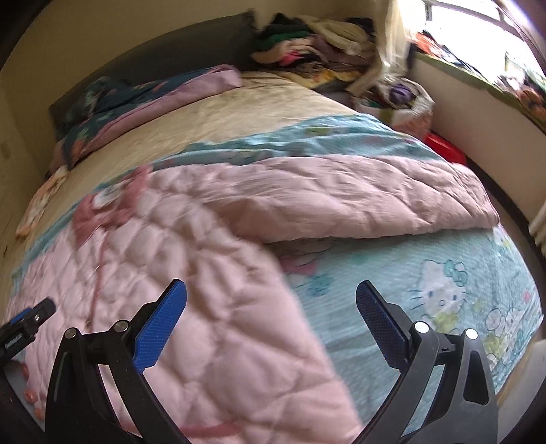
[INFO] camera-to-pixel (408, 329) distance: 0.062 m
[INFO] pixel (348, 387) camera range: 0.136 m
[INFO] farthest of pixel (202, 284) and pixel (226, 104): pixel (226, 104)
